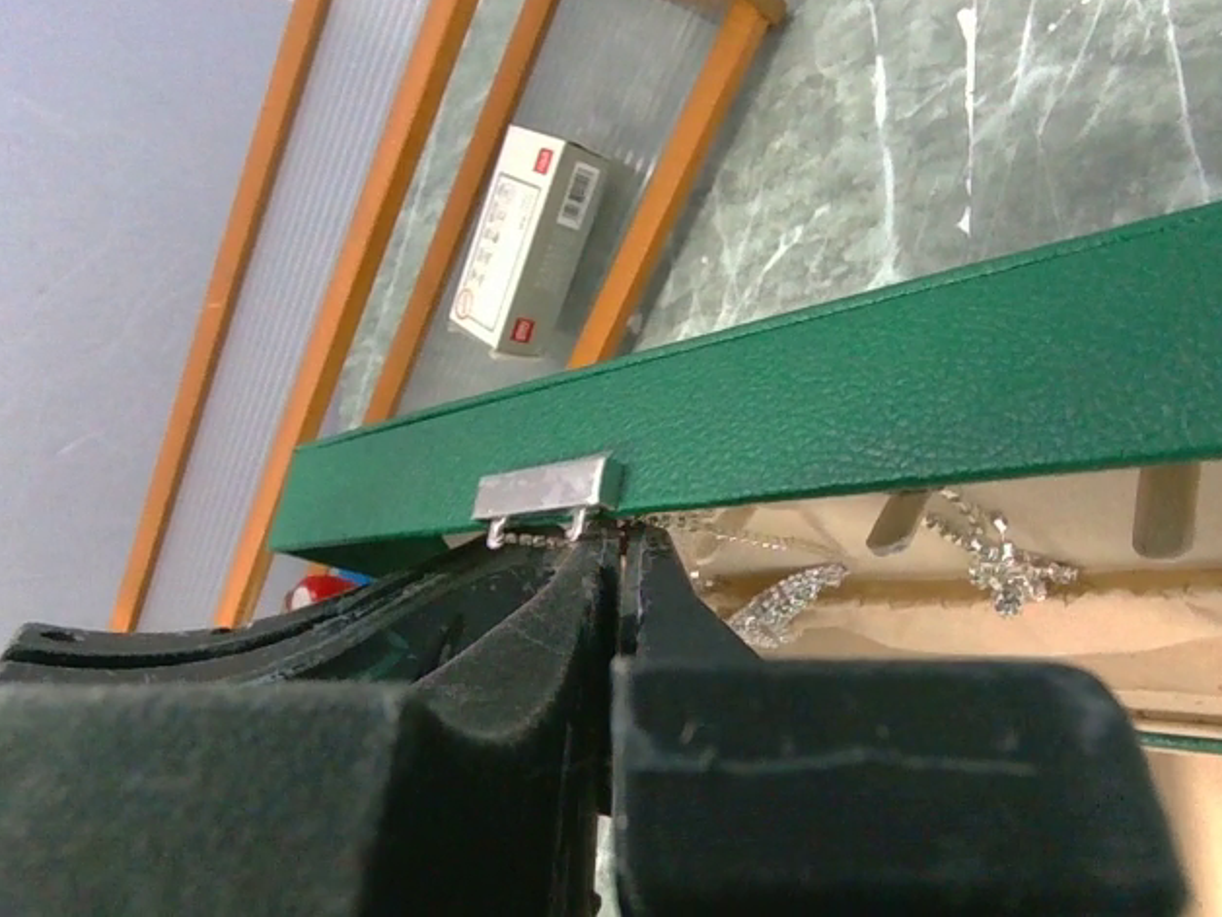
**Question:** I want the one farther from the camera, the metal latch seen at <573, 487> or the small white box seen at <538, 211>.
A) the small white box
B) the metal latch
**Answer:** A

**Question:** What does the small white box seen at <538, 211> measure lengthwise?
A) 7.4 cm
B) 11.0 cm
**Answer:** B

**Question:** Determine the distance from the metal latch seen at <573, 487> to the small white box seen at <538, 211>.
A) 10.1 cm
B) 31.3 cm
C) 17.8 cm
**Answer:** B

